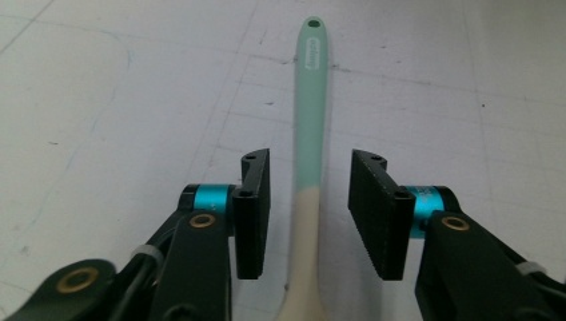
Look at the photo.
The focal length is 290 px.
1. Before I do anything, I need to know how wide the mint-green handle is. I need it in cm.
Around 1.4 cm across.
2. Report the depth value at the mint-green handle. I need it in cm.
I'd estimate 14.5 cm.
